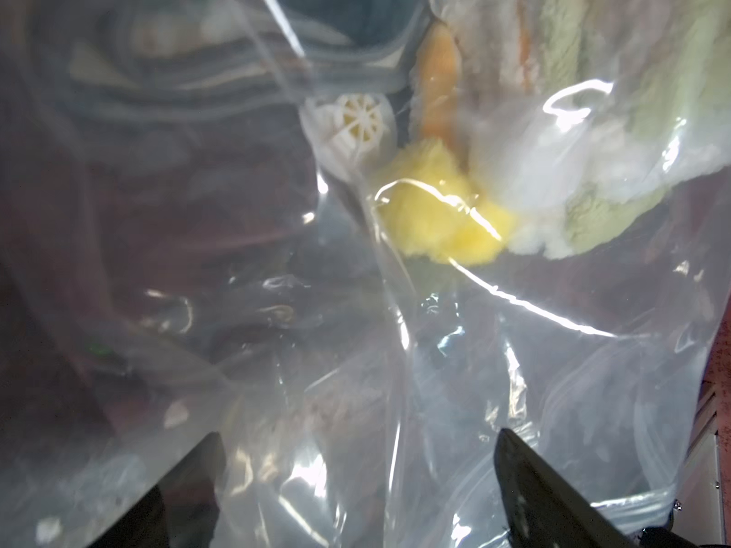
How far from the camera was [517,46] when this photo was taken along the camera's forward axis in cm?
13.6

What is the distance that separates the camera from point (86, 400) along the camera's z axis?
109 millimetres

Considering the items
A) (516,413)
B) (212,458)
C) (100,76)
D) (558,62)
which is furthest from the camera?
(516,413)

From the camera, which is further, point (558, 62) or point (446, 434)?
point (446, 434)

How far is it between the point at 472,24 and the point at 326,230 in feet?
0.375

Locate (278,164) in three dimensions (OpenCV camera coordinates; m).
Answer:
(-0.041, -0.048, 0.143)

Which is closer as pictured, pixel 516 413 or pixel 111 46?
pixel 111 46

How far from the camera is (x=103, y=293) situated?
0.111 metres

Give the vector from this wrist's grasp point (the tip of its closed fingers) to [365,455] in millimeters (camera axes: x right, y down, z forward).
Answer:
(2, 44, 74)

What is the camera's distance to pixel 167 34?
119 mm

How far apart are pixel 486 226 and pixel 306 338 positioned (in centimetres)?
10.3

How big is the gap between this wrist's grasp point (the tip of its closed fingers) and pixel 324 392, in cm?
6.4

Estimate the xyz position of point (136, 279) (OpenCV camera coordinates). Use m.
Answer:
(-0.088, 0.002, 0.116)

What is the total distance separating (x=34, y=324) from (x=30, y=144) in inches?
2.24

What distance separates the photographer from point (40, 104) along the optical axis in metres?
0.102

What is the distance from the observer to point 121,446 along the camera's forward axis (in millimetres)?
114

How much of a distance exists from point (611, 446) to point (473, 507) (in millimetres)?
198

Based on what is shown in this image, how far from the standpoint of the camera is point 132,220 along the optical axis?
11.5cm

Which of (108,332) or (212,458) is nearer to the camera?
(212,458)

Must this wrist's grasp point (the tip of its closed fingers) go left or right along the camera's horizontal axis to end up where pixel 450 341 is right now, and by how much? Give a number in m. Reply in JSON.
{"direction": "right", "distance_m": 0.057}

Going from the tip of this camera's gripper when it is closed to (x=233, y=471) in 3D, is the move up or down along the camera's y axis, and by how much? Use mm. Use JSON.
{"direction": "down", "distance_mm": 32}

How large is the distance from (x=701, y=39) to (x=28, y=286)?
0.833 ft

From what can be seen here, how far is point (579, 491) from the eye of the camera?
28.5cm

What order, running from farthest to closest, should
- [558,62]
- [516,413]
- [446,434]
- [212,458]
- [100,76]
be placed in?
[516,413]
[446,434]
[558,62]
[100,76]
[212,458]

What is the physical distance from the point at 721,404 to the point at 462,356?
1.847ft

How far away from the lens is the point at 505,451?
0.291ft

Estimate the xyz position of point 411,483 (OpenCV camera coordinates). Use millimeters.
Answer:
(27, 118, 187)
